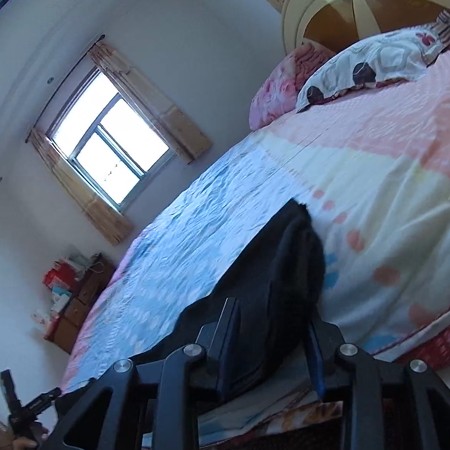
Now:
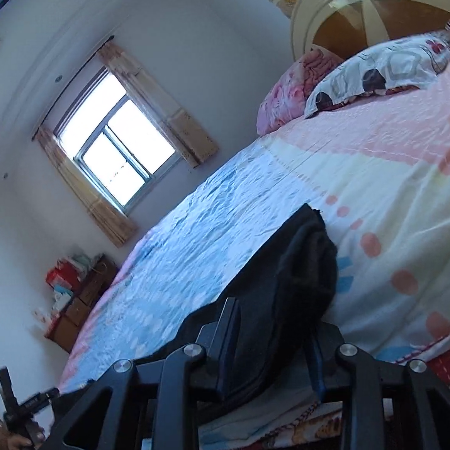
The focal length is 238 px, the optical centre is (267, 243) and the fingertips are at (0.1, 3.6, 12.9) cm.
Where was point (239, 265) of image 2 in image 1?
[231, 260]
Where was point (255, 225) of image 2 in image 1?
[247, 220]
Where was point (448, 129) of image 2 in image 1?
[432, 122]
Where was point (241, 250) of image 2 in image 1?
[233, 245]
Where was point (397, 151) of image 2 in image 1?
[383, 145]
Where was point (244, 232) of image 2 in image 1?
[236, 227]
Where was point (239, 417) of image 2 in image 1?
[234, 407]
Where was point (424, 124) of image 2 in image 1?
[410, 117]
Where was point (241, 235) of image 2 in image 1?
[233, 230]
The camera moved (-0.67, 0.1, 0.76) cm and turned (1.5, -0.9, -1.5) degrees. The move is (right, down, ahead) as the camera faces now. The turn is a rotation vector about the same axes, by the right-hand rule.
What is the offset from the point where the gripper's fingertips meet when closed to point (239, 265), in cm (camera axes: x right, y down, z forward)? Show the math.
Match in image 1: (231, 260)
Lens distortion: small
Corrected for the turn = (231, 260) rotated by (-1.5, 0.9, 1.5) degrees = (234, 265)
Shift in x = 234 - 239 = -5 px, too small to triangulate
Estimated depth ≈ 28.6 cm
Right of the camera = (x - centre x) * depth / focal length = (239 - 267) * 28.6 / 238 = -3.4 cm
Down from the camera = (y - centre y) * depth / focal length = (265 - 243) * 28.6 / 238 = 2.6 cm
From the fingertips = (right, down, depth) - fingertips = (-3.4, 2.6, 28.6) - (0.1, 3.6, 12.9) = (-3.5, -1.0, 15.7) cm
Between the fingers? no
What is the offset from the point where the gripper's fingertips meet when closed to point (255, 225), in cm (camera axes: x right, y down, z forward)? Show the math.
Match in image 1: (247, 220)
Lens distortion: small
Corrected for the turn = (247, 220) rotated by (-1.5, 0.9, 1.5) degrees = (251, 226)
Shift in x = 251 - 255 = -4 px, too small to triangulate
Estimated depth ≈ 35.9 cm
Right of the camera = (x - centre x) * depth / focal length = (255 - 267) * 35.9 / 238 = -1.8 cm
Down from the camera = (y - centre y) * depth / focal length = (225 - 243) * 35.9 / 238 = -2.7 cm
From the fingertips = (right, down, depth) - fingertips = (-1.8, -2.7, 35.9) - (0.1, 3.6, 12.9) = (-1.9, -6.3, 23.0) cm
Between the fingers? no
